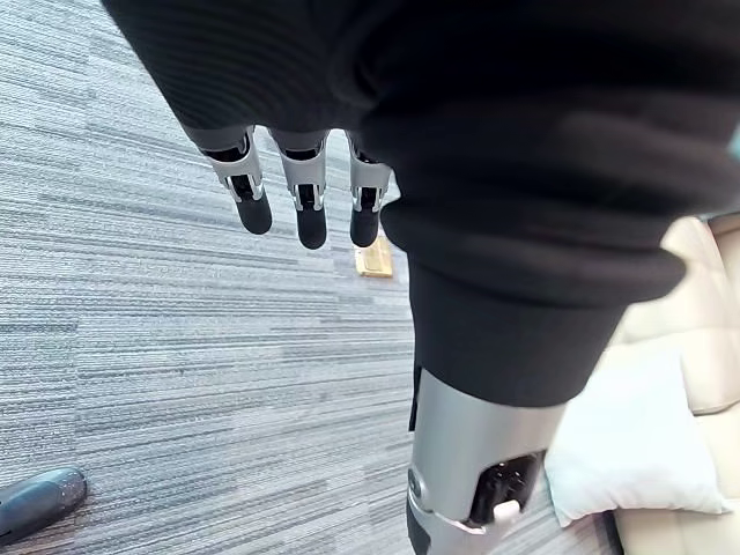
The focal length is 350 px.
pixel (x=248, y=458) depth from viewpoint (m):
0.595
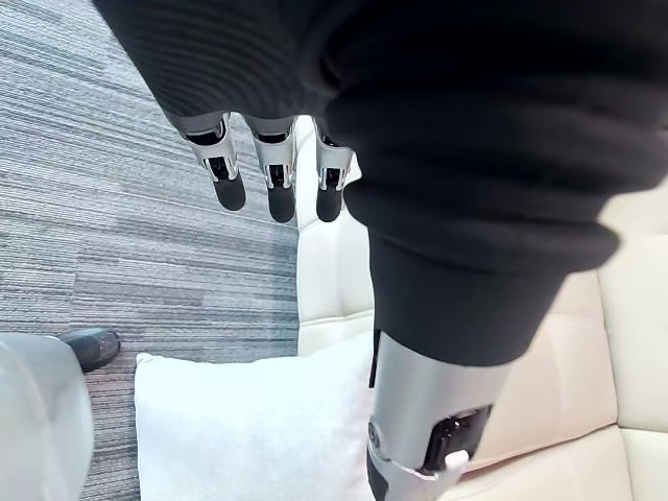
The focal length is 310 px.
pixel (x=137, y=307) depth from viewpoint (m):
0.572
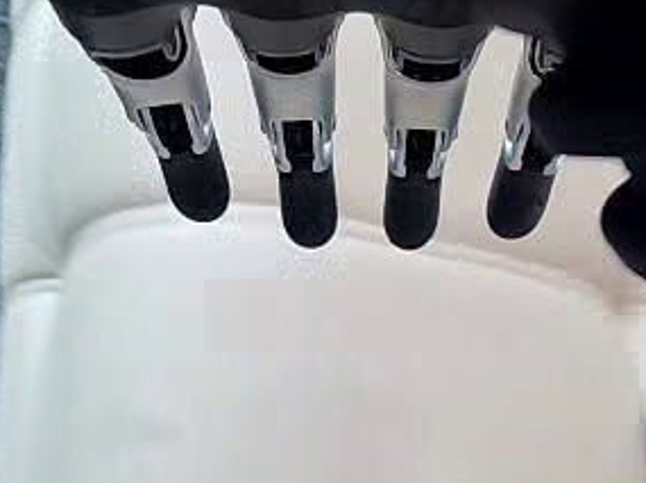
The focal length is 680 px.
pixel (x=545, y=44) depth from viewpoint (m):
0.061
